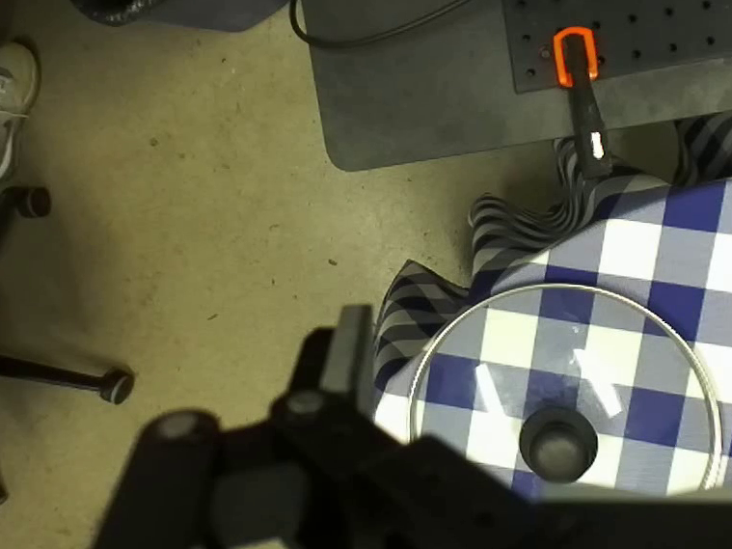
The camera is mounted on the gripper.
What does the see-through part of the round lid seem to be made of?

It seems to be made of glass, or possibly clear plastic.

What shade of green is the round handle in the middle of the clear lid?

The handle isn't green; it's black.

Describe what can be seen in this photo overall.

The camera looks down on a blue and white checked cloth with a round, clear lid lying on it. Nearby is a dark grey surface with a black and orange object at its edge, and a tan, speckled floor shows below. Blurry dark gripper parts fill the bottom of the view, and part of a shoe and some dark caster-like feet appear at the left.

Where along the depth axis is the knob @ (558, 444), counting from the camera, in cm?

about 52.7 centimetres

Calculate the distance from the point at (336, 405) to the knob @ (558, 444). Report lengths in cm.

about 45.0 centimetres

